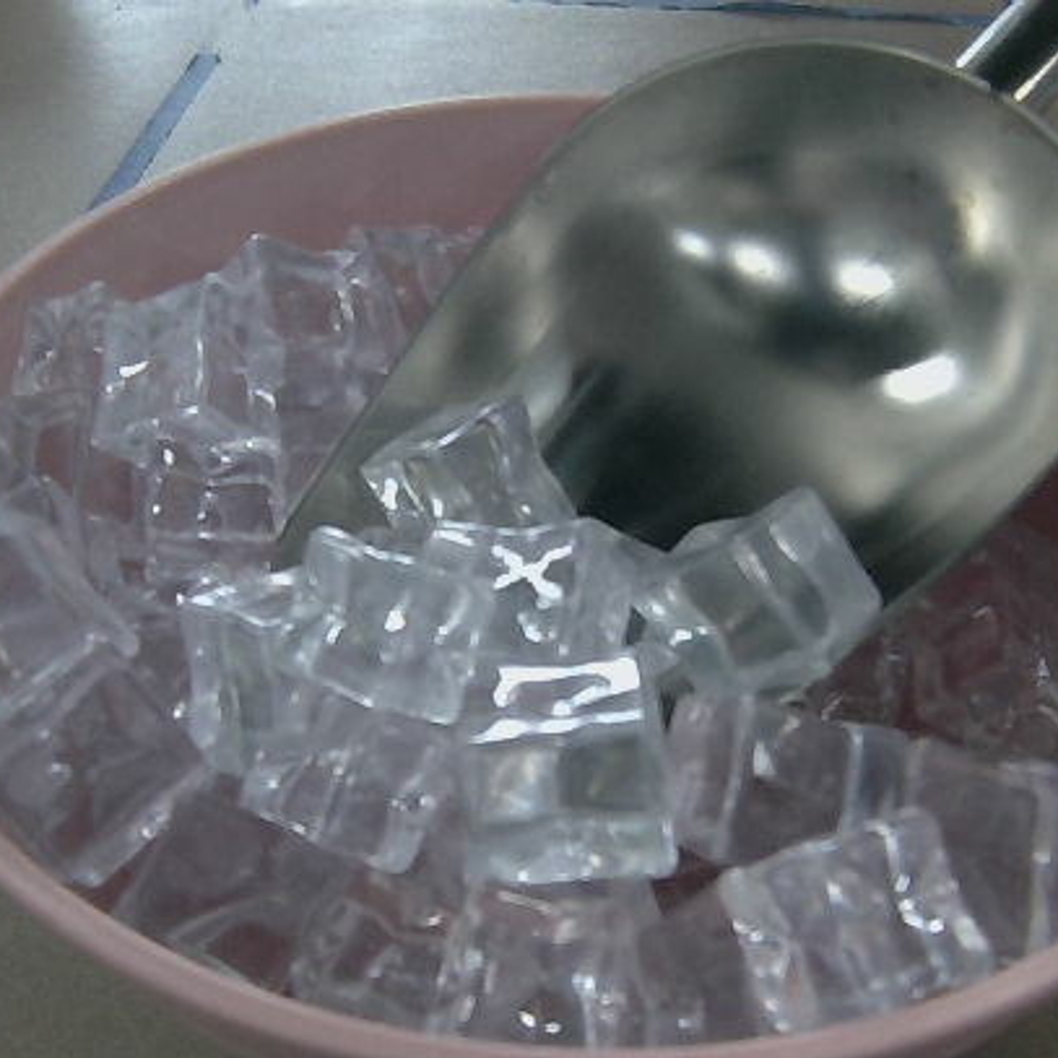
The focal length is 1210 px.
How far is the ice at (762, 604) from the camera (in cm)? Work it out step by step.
Physical span ≈ 2.7 cm
Edges: (711, 525), (811, 680)
Span in the image = √((811 - 711)² + (680 - 525)²) = 184 px
Depth = focal length × physical span / span in the image = 1210 × 2.7 / 184 = 17.8 cm
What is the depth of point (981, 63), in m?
0.21
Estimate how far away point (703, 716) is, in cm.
15.6
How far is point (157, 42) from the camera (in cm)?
48.4
